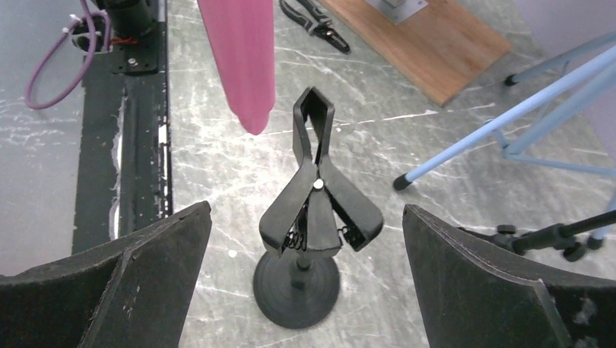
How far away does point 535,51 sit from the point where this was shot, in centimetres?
63.1 centimetres
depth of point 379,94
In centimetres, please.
55.9 centimetres
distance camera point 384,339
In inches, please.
15.9 inches
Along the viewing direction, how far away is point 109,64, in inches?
21.2 inches
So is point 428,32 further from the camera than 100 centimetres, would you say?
nope
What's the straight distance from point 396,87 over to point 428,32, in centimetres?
14.3 centimetres
